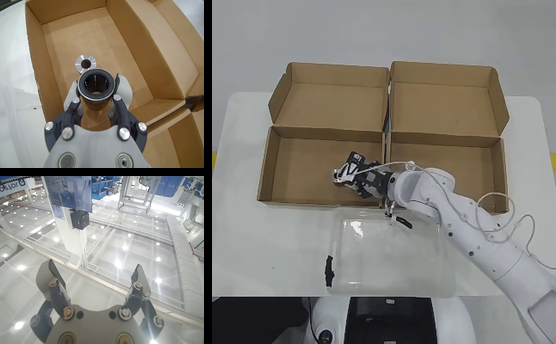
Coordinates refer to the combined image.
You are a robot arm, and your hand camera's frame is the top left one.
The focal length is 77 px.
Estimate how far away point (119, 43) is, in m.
0.200
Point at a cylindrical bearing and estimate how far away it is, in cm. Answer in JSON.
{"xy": [96, 97], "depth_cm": 9.5}
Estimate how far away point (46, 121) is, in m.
0.099
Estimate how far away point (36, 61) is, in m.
0.126
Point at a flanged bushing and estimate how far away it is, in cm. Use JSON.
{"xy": [93, 64], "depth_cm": 13.3}
